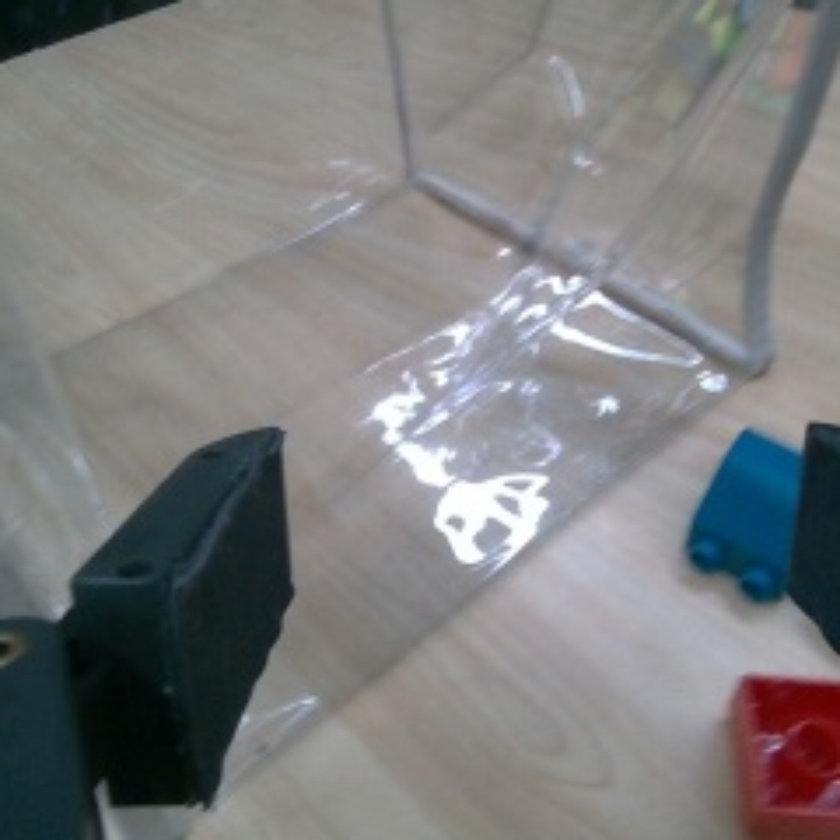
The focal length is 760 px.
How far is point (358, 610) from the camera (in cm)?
22.3
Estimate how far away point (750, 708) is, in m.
0.178
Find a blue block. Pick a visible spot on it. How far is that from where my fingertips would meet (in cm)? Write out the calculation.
Where the fingertips would meet: pixel (534, 479), depth ≈ 11.2 cm
Blue block: pixel (740, 533), depth ≈ 21.3 cm
Ahead = object depth − fingertip depth = 21.3 − 11.2 = 10.1 cm
Right of the fingertips ≈ 6.6 cm
Down from the fingertips ≈ 2.3 cm
Straight-line distance = √(ahead² + right² + down²) = √(10.1² + 6.6² + 2.3²) = 12.3 cm
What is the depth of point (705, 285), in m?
0.315
